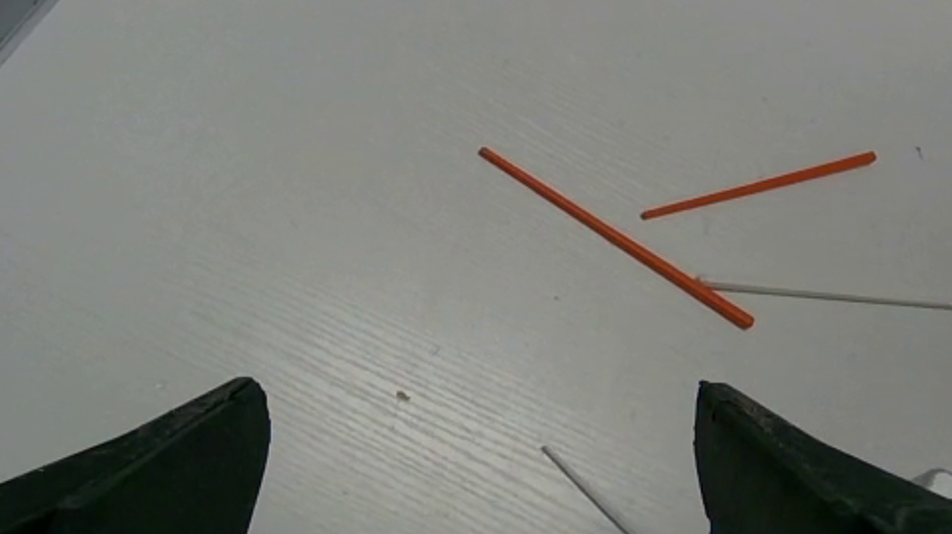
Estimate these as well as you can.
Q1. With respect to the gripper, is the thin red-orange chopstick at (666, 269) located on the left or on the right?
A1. The thin red-orange chopstick at (666, 269)? right.

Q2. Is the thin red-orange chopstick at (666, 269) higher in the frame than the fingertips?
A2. Yes.

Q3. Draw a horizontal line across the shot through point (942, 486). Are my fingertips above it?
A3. Yes.

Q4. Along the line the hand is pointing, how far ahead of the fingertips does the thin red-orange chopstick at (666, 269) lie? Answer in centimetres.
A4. Estimated 22.2 cm.

